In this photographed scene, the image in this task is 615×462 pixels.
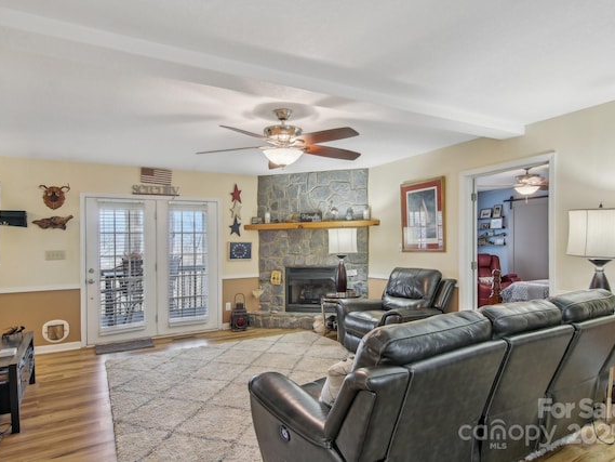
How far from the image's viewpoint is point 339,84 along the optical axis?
2.64 meters

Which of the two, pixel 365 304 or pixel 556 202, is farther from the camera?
pixel 365 304

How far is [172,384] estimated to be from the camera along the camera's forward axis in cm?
346

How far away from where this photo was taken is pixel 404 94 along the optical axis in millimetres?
2855

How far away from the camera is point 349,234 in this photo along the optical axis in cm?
516

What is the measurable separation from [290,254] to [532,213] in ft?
16.2

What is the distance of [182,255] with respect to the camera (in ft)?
18.3

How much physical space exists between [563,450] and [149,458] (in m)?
2.54

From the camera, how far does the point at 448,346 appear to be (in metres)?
1.57

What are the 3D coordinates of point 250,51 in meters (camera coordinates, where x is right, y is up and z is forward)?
(-0.33, 1.03, 2.17)

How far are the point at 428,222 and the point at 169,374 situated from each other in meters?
3.41

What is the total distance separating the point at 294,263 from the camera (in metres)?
5.92

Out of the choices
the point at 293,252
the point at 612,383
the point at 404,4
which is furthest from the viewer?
the point at 293,252

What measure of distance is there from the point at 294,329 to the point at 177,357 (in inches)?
72.2

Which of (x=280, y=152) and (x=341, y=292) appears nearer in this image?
(x=280, y=152)

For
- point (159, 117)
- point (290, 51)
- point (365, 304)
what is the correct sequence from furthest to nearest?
point (365, 304) → point (159, 117) → point (290, 51)

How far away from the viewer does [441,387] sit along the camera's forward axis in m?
1.52

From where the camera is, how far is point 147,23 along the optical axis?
1.87 m

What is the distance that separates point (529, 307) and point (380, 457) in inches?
42.4

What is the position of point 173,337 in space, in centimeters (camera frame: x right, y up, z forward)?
(-190, -150, 535)

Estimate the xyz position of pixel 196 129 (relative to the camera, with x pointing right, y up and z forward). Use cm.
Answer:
(-106, 97, 360)

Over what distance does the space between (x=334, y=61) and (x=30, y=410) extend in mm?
3505

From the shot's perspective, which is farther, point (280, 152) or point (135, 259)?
point (135, 259)
